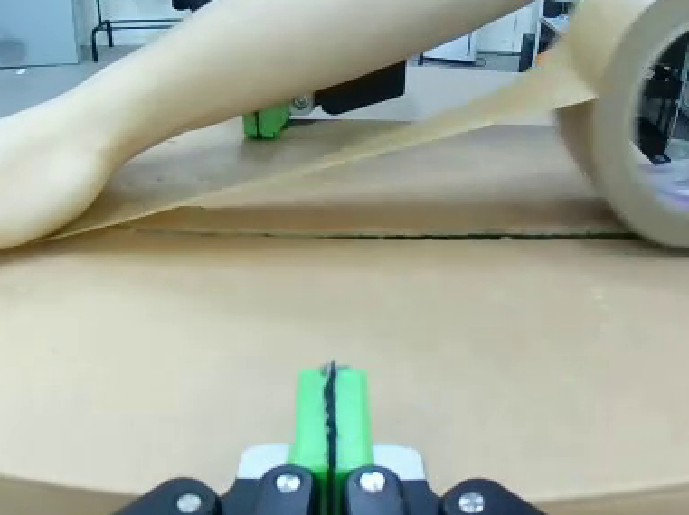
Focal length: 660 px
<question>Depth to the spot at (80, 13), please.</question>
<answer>357.0 centimetres</answer>
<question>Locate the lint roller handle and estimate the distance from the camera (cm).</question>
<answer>I can't see the lint roller handle here.</answer>
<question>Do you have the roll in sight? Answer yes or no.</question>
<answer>yes</answer>
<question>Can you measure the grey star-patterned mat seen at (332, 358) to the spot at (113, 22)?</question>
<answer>This photo doesn't show any grey star-patterned mat.</answer>
